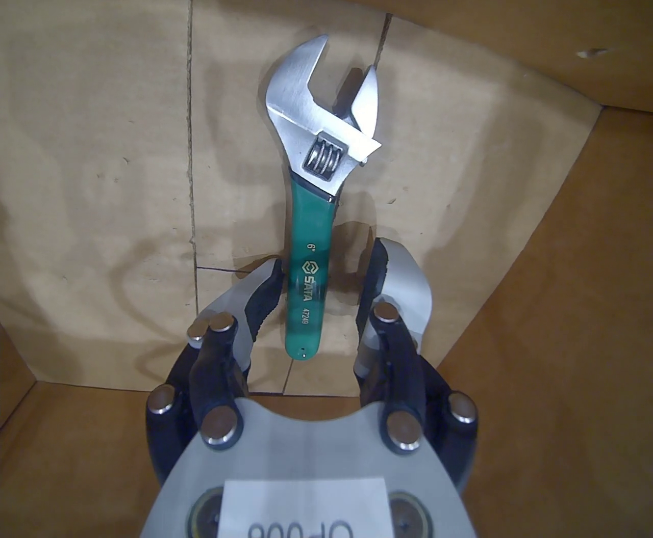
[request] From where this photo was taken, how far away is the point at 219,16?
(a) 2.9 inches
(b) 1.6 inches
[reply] a
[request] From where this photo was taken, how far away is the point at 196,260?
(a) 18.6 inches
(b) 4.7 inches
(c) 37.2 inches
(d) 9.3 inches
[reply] b
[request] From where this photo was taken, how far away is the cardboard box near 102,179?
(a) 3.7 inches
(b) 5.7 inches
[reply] a
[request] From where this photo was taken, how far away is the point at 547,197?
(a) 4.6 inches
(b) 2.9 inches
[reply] a
